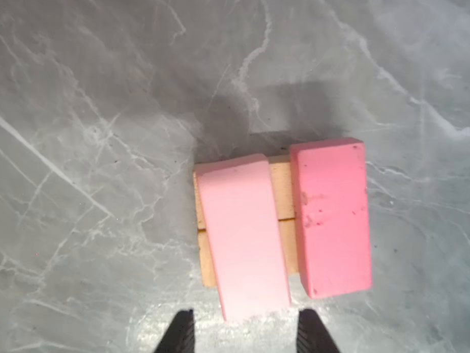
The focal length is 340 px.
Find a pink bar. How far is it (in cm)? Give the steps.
Position in the image: (236, 182)
Edges: (230, 160), (258, 314)
Span in pixels = sqrt((258 - 230)^2 + (314 - 160)^2) = 157 px
True span: about 6.3 cm
Depth = focal length * true span / span in pixels = 340 * 6.3 / 157 = 13.6 cm
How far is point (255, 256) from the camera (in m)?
0.141
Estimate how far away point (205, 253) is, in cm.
15.4
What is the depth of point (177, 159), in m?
0.161
